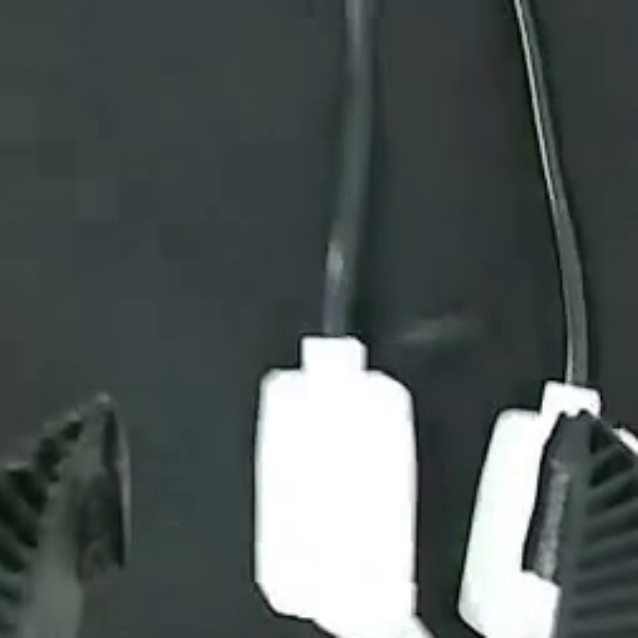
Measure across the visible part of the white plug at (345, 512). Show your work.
Physical size ≈ 3.5 cm
Edges: (256, 524), (414, 504)
Apparent size = sqrt((414 - 256)^2 + (524 - 504)^2) = 159 px
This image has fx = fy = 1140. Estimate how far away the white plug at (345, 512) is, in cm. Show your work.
Depth = focal length * physical size / apparent size = 1140 * 3.5 / 159 = 25.1 cm
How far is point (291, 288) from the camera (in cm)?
25.3
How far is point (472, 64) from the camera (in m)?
0.257
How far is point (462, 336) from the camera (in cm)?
26.0
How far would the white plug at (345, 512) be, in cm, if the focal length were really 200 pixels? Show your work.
Depth = focal length * physical size / apparent size = 200 * 3.5 / 159 = 4.4 cm
